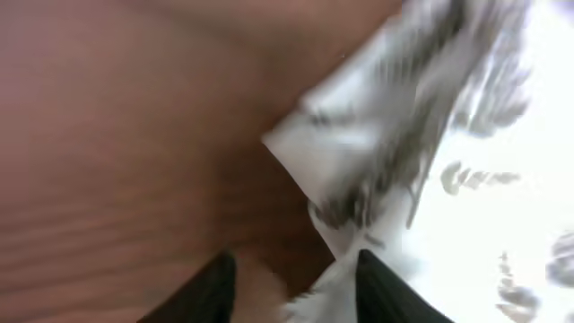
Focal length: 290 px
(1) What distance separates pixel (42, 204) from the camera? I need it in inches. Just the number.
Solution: 6.6
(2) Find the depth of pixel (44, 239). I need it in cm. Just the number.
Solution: 16.2
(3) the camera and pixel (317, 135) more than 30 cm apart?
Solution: No.
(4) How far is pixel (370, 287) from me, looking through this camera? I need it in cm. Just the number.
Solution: 7.5
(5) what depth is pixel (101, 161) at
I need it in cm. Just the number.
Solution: 17.3
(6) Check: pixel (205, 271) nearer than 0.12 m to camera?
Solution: Yes.
